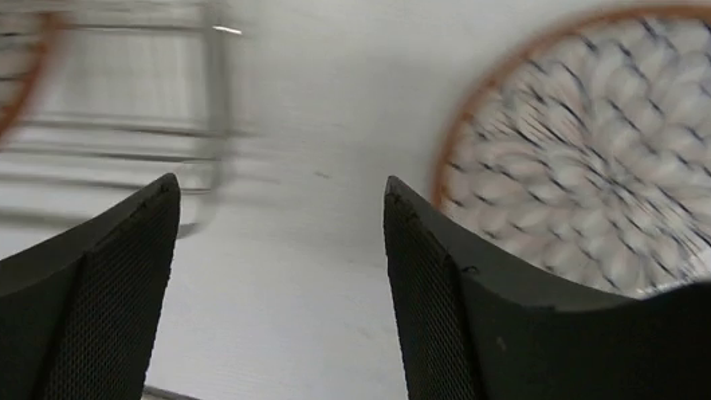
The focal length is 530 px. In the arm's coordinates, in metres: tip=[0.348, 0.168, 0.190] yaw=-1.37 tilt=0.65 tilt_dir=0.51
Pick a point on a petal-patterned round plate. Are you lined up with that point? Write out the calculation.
Petal-patterned round plate: at (586, 155)
Spot straight below the gripper: (358, 80)
Error right in the image ≈ 0.128 m
Error up in the image ≈ -0.034 m
Image right, in the arm's axes = (cos(yaw), sin(yaw)) = (cos(-1.37), sin(-1.37)) = (0.199, -0.980)
Image up, in the arm's axes = (-sin(yaw), cos(yaw)) = (0.980, 0.199)
Move = error right × image right + error up × image up = 0.128 × (0.199, -0.980) + (-0.034) × (0.980, 0.199) = (-0.008, -0.132) m
Target = tip + move = (0.348, 0.168) + (-0.008, -0.132) = (0.340, 0.036) m
Length of the move = √((-0.008)² + (-0.132)²) = 0.132 m
Lined up (within 0.02 m)? 0.132 ≥ 0.02, so no
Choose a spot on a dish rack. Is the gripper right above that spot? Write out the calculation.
Dish rack: at (133, 104)
Spot straight below the gripper: (358, 80)
Error right in the image ≈ -0.149 m
Error up in the image ≈ -0.023 m
Image right, in the arm's axes = (cos(yaw), sin(yaw)) = (cos(-1.37), sin(-1.37)) = (0.199, -0.980)
Image up, in the arm's axes = (-sin(yaw), cos(yaw)) = (0.980, 0.199)
Move = error right × image right + error up × image up = -0.149 × (0.199, -0.980) + (-0.023) × (0.980, 0.199) = (-0.052, 0.141) m
Target = tip + move = (0.348, 0.168) + (-0.052, 0.141) = (0.296, 0.309) m
Length of the move = √((-0.052)² + 0.141²) = 0.150 m
Lined up (within 0.02 m)? 0.150 ≥ 0.02, so no
